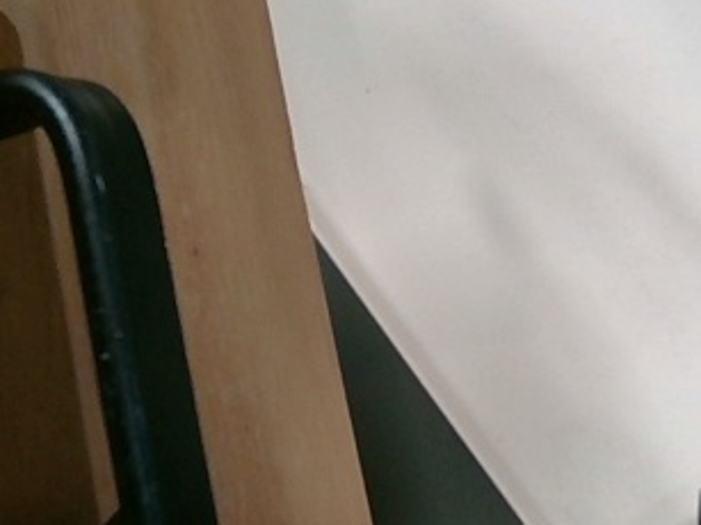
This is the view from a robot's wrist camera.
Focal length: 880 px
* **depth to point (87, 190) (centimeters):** 12.7
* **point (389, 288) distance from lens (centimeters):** 41.3
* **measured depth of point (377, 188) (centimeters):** 41.3
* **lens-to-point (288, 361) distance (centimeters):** 21.9
